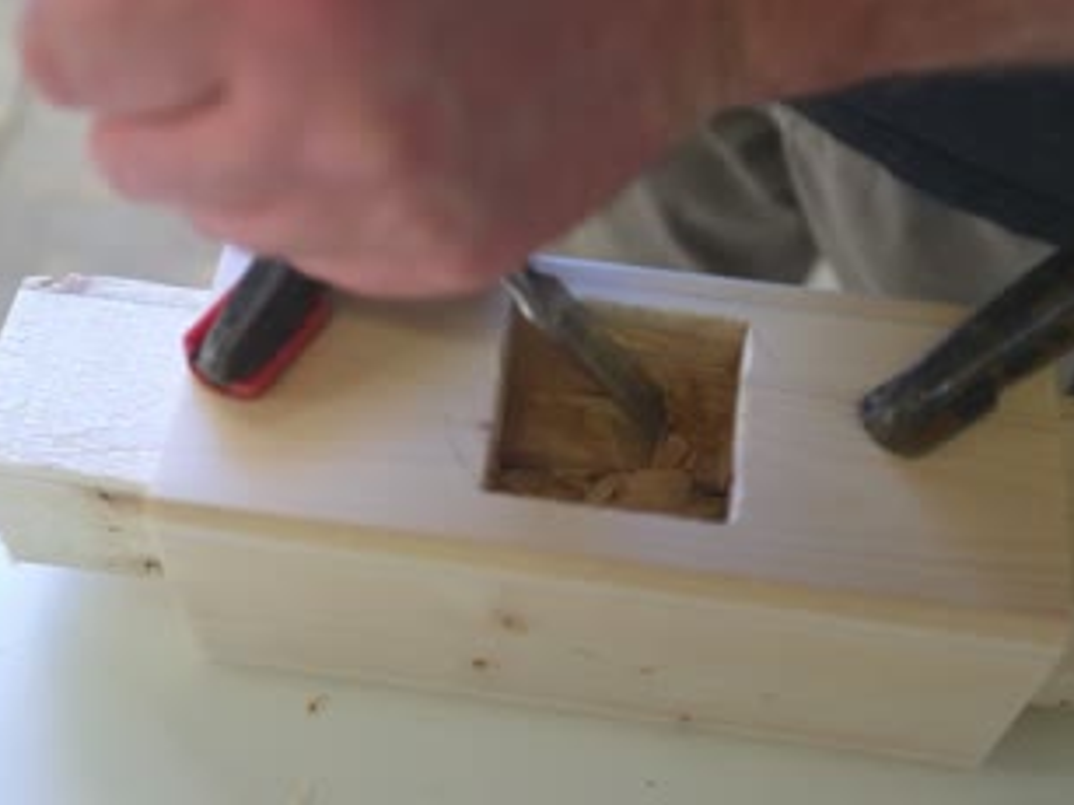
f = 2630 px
Can I get the width of the mortise hole in m? Round it. Use a full sentence.
The real-world width of the mortise hole is close to 0.05 m.
For the log: distance between the mortise hole at x=599, y=432 and the wooden block at x=578, y=582 in m? Round it. Use a full sentence.
As the crow flies, the mortise hole at x=599, y=432 to the wooden block at x=578, y=582 is 0.05 m.
